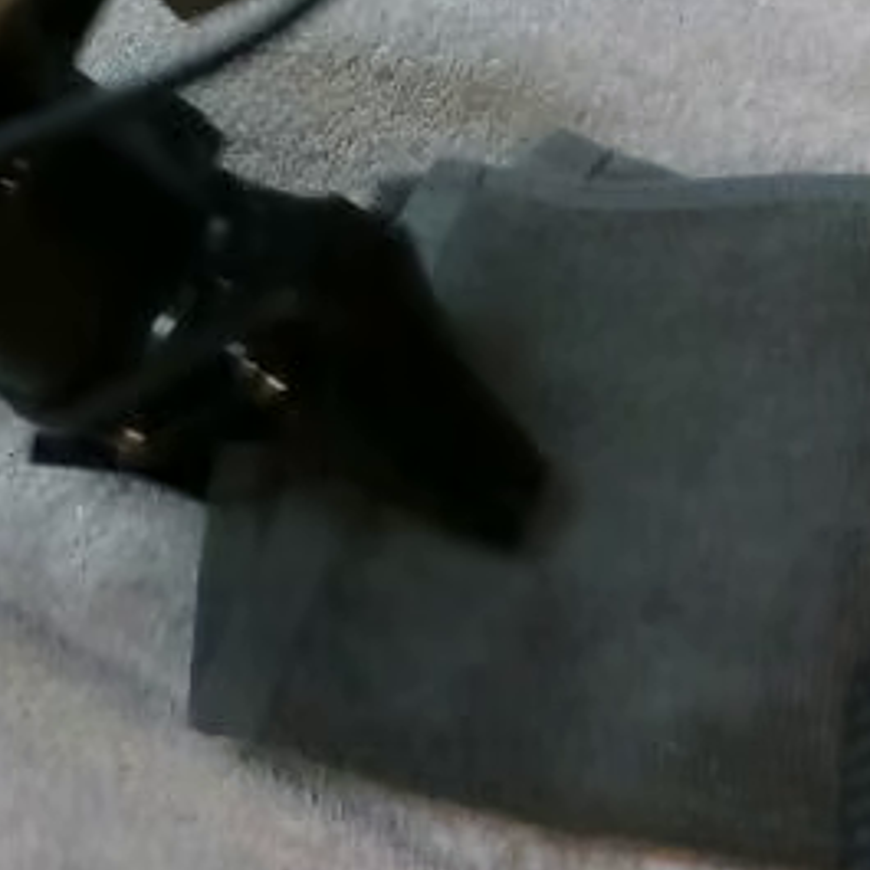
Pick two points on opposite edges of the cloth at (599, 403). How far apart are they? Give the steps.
Actual size: about 15.0 cm
Edges: (522, 816), (644, 164)
Apparent size = sqrt((644 - 522)^2 + (816 - 164)^2) = 663 px
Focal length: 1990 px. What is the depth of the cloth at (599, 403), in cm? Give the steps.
Distance from the camera = focal length * actual size / apparent size = 1990 * 15.0 / 663 = 45.0 cm
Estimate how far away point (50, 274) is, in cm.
34.5
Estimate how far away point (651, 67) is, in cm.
48.4
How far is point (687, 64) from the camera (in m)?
0.48
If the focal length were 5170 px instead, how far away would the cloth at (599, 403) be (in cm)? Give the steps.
Distance from the camera = focal length * actual size / apparent size = 5170 * 15.0 / 663 = 117.0 cm
